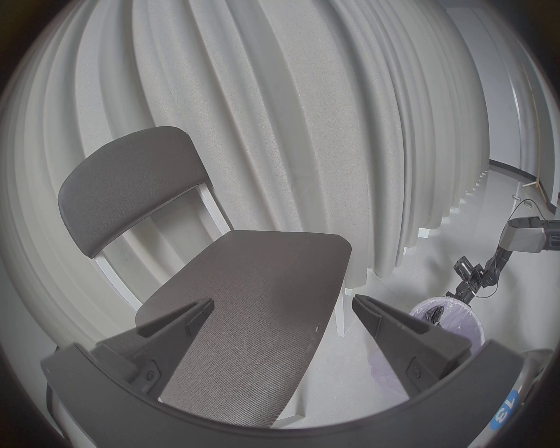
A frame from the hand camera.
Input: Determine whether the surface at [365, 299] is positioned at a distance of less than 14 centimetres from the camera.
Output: yes
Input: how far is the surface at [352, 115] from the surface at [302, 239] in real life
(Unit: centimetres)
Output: 33 centimetres
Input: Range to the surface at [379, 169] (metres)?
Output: 0.39 metres
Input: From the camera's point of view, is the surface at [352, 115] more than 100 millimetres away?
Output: yes
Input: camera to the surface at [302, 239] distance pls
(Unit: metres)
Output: 0.30 metres
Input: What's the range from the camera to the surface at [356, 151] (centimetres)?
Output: 34 centimetres
